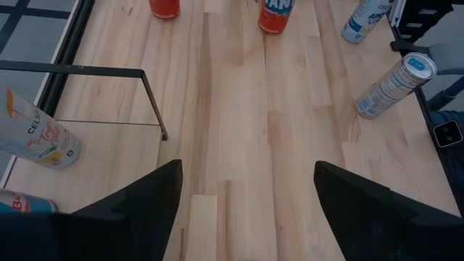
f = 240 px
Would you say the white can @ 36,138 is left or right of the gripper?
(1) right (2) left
2
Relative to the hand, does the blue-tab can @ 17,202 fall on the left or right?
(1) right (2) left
2
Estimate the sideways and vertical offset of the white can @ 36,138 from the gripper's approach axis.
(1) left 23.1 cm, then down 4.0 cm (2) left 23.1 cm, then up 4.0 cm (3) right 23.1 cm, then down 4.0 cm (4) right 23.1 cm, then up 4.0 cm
1
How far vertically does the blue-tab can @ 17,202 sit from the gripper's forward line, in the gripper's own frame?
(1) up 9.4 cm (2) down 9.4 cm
2
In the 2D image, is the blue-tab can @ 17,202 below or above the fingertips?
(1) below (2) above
1
